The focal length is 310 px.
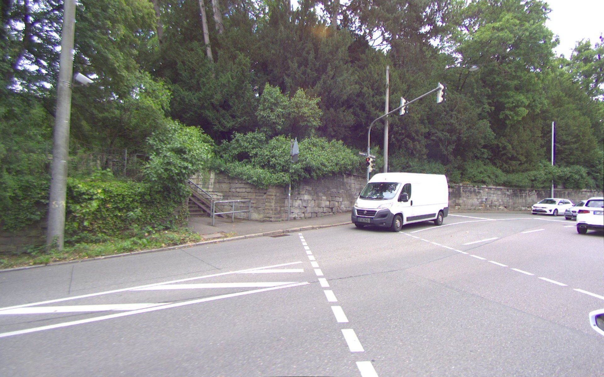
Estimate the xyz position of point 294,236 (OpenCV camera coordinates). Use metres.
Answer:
(-0.32, 1.50, 10.70)

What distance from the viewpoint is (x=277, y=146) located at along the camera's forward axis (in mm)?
14986

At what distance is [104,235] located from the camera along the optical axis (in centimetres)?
926

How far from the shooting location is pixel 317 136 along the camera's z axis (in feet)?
63.9

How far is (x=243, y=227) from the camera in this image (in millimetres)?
11748

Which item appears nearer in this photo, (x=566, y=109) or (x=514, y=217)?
(x=514, y=217)

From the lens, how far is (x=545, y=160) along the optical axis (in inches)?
1259

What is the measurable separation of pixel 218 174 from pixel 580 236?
606 inches

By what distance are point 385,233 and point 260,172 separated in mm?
6102

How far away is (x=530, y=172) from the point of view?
30713 mm

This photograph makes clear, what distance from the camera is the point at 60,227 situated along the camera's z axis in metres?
8.39

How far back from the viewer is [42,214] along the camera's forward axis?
28.1 feet

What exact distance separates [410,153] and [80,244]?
22639 millimetres

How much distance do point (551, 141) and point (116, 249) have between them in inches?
1580

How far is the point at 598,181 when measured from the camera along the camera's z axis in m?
36.1

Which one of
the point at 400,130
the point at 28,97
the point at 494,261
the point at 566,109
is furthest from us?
the point at 566,109

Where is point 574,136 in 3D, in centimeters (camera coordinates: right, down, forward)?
(2947, -572, 3372)

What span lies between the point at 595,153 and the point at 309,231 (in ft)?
136

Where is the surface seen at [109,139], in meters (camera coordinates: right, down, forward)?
(-6.98, -1.79, 11.11)

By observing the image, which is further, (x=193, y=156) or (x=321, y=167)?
(x=321, y=167)

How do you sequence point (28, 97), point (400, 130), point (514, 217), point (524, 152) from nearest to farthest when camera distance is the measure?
point (28, 97) → point (514, 217) → point (400, 130) → point (524, 152)

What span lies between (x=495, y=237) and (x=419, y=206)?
349cm

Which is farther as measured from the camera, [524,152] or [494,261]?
[524,152]
